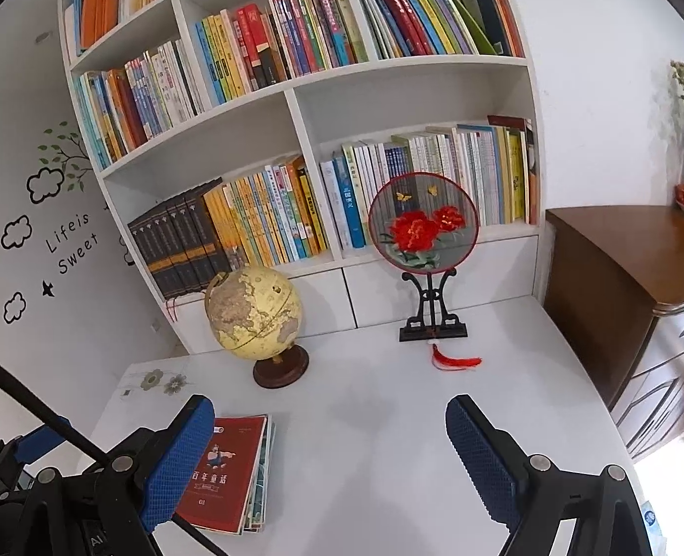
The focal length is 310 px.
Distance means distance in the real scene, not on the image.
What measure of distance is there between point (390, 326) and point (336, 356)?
5.95 inches

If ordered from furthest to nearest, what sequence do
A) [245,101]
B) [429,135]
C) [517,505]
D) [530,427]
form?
[429,135] > [245,101] > [530,427] > [517,505]

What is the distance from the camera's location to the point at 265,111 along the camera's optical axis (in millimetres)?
686

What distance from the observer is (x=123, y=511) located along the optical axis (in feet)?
0.147

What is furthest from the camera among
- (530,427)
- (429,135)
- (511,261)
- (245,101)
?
(511,261)

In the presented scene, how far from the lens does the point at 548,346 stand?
546 mm

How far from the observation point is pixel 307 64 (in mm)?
501

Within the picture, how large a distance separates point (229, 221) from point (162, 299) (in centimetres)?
29.3

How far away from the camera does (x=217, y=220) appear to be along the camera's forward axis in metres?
0.667

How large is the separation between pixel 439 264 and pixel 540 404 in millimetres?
337

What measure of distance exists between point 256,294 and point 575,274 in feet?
2.175

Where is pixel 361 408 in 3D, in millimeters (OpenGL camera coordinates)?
(39, -247, -545)

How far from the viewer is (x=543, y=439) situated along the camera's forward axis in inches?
15.04

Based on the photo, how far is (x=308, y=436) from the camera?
513mm

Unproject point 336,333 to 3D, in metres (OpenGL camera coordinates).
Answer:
(-0.015, -0.139, -0.756)

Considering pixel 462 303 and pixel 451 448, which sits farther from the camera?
pixel 462 303

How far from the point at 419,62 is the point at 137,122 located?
0.606 m

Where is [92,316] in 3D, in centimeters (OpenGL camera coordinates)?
(-153.4, -18.8, -141.2)

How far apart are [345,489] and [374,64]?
29.14 inches

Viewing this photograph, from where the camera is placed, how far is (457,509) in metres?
0.332

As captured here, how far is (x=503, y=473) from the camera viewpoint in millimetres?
67

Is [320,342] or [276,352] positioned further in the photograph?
[320,342]

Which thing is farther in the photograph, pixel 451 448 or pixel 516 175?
pixel 516 175
